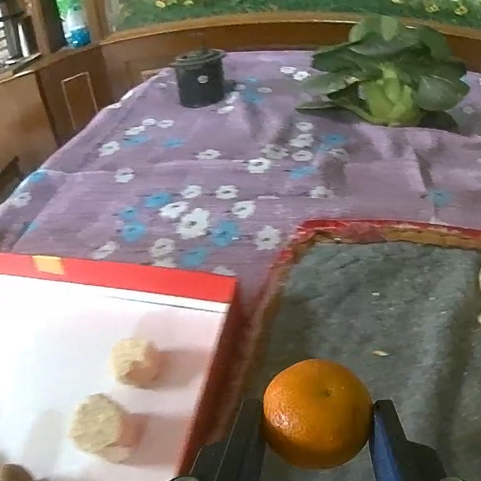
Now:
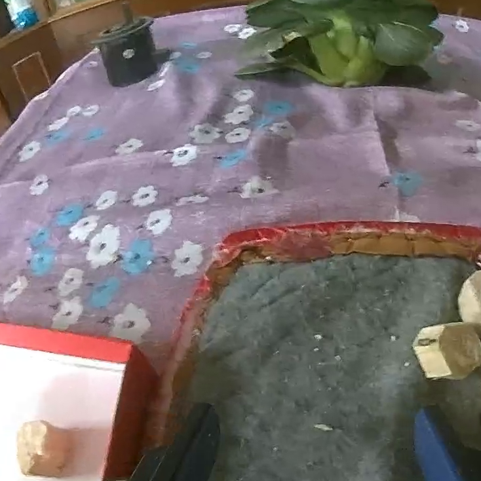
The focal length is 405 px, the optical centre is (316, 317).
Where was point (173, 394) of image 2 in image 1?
[262, 326]
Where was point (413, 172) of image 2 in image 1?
[444, 191]
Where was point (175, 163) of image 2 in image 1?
[251, 171]
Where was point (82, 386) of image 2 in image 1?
[176, 322]
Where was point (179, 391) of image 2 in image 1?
[266, 324]
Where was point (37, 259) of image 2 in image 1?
[127, 229]
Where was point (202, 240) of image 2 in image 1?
[280, 226]
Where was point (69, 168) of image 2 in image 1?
[152, 165]
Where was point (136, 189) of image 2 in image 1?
[218, 186]
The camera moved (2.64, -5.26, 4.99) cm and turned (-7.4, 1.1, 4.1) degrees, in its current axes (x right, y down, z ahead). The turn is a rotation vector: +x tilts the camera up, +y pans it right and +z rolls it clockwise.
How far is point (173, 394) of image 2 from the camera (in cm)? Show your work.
In image 1: (262, 326)
Lens distortion: too large to triangulate
Depth ≈ 15.9 cm
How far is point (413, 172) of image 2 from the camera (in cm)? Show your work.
In image 1: (444, 191)
Lens distortion: too large to triangulate
Depth ≈ 22.7 cm
